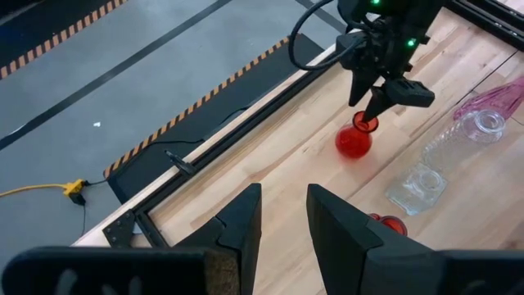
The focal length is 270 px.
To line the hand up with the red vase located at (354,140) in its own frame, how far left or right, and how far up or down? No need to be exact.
The gripper should go 0.15 meters right and 0.09 meters down.

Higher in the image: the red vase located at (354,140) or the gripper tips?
In the image, the red vase located at (354,140) appears higher than the gripper tips.

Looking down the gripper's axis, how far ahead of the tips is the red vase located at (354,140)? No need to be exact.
About 0.36 meters.

